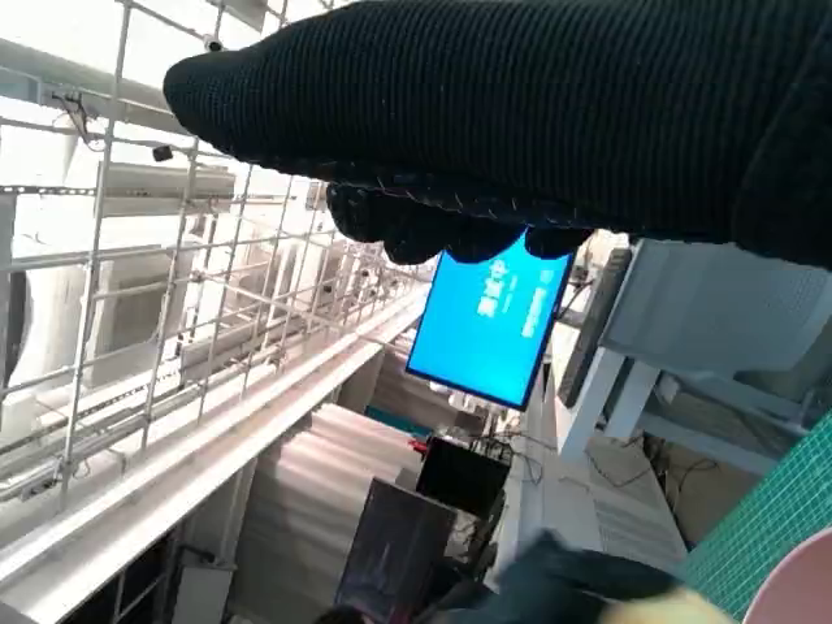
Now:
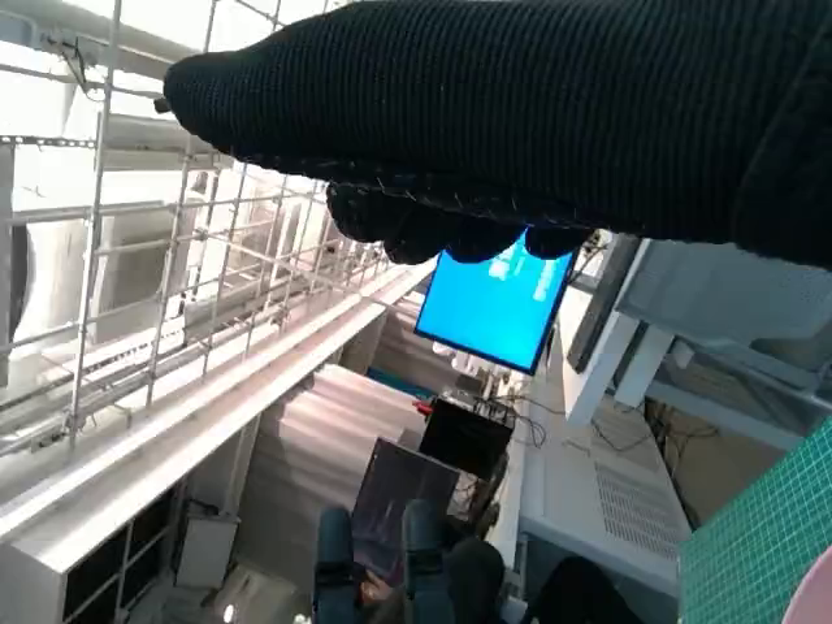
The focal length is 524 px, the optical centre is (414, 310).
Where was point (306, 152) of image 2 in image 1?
on the gripper
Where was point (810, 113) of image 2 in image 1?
on the gripper
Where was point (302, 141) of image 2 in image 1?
on the gripper
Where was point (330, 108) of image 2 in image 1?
on the gripper
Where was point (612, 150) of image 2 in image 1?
on the gripper
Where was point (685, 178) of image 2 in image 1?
on the gripper
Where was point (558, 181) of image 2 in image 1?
on the gripper
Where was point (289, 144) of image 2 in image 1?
on the gripper
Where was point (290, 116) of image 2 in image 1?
on the gripper
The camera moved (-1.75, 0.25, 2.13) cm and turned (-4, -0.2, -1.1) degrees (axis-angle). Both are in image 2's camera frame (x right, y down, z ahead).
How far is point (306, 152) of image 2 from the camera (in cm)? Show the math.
In image 1: it moves with the camera, so can't triangulate
Depth by eye ≈ 7.1 cm
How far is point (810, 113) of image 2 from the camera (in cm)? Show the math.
In image 1: it moves with the camera, so can't triangulate
Depth by eye ≈ 4.5 cm
